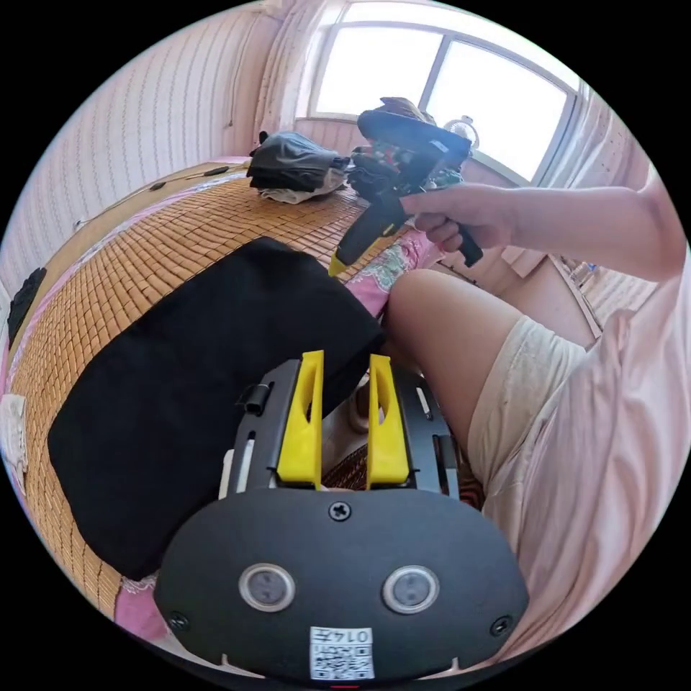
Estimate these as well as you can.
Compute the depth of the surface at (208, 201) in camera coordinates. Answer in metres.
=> 0.577 m.
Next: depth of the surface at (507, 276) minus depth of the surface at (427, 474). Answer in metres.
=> 1.424 m.
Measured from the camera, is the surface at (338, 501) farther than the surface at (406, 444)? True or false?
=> False.
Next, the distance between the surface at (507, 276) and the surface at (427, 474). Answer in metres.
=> 2.188 m.
